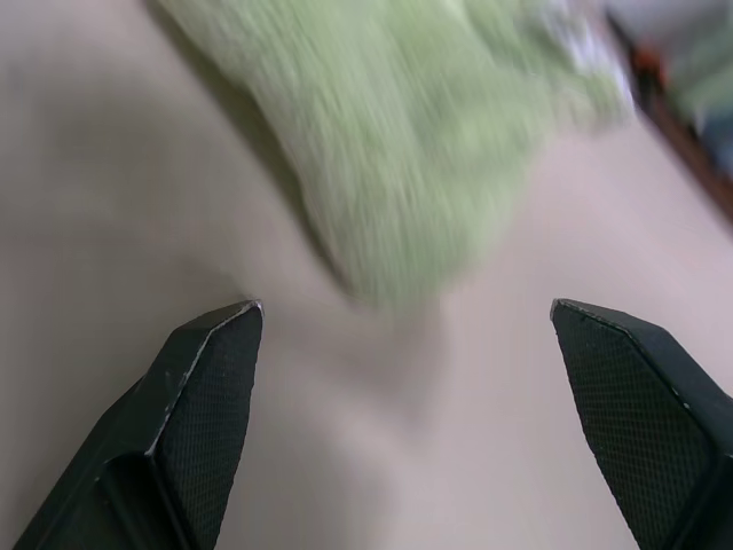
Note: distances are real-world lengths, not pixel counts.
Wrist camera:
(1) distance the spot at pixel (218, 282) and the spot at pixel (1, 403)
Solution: I get 4.4 cm.
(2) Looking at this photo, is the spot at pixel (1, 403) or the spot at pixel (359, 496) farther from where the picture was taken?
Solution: The spot at pixel (359, 496) is the farther one.
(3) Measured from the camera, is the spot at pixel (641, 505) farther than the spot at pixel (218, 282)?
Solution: no
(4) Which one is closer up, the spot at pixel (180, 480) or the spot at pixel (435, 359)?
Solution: The spot at pixel (180, 480) is closer to the camera.
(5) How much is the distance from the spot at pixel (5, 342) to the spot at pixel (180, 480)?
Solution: Estimated: 4.0 cm.
